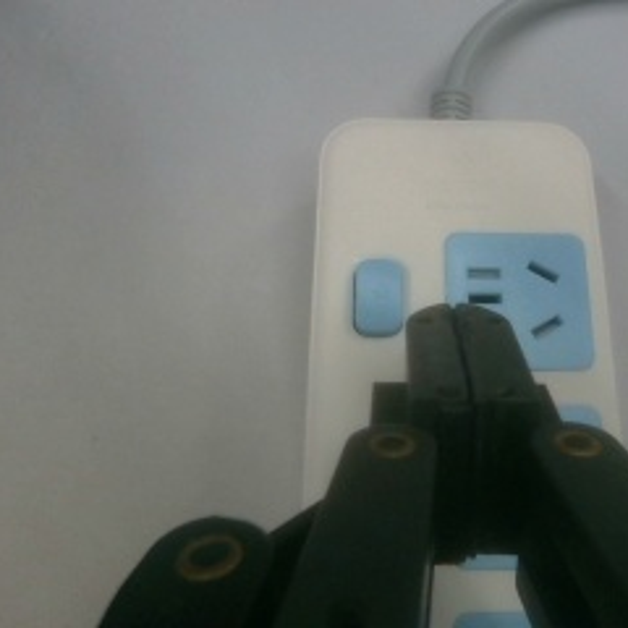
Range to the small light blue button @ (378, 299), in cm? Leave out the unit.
13.5

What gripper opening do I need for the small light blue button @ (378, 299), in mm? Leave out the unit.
12

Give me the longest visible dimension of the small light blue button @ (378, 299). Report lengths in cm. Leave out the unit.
1.9

